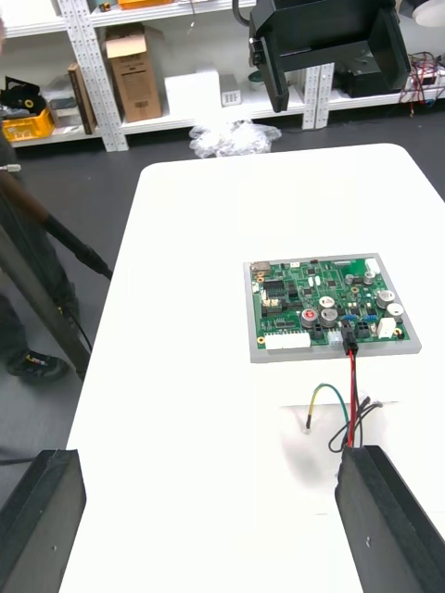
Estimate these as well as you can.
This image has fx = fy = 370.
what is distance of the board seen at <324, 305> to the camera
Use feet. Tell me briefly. About 1.5 feet from the camera.
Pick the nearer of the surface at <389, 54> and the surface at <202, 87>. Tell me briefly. The surface at <389, 54>, by the look of it.
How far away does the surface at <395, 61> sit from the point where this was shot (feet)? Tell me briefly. Somewhere near 0.9 feet.
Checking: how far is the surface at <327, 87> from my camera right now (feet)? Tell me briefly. Roughly 8.3 feet from the viewpoint.
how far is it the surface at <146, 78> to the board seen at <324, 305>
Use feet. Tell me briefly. About 8.0 feet, straight-line.
